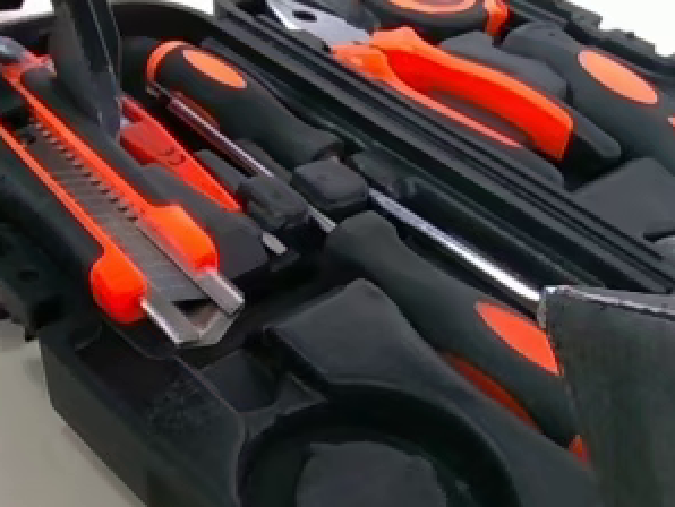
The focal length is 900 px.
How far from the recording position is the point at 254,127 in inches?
11.58

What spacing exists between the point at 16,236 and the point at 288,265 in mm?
75

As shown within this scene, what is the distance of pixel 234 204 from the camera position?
10.27 inches

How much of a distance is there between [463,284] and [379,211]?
0.05 m

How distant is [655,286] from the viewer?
0.25 metres

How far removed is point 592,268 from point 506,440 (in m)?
0.07

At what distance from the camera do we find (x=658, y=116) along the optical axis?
1.109 feet

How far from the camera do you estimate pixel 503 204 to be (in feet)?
0.89

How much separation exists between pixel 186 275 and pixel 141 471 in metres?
0.05

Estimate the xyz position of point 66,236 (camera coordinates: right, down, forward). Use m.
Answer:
(-0.065, -0.004, 0.209)

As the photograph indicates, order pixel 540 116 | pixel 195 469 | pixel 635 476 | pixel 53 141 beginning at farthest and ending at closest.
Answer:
pixel 540 116, pixel 53 141, pixel 195 469, pixel 635 476

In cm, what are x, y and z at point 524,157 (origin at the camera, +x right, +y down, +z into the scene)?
(5.8, -3.1, 29.7)

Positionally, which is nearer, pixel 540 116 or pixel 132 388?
pixel 132 388

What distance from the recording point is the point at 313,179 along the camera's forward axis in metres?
0.27

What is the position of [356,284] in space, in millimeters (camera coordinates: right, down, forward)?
(4, 8, 235)

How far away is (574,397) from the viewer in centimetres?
10.1

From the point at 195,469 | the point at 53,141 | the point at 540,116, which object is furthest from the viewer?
the point at 540,116

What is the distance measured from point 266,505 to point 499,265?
11.3 centimetres

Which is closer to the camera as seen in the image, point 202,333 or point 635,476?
point 635,476

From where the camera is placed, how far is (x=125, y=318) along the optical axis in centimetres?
20.0

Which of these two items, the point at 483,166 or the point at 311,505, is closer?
the point at 311,505

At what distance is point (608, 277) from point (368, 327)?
73 millimetres

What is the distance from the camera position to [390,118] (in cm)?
30.7
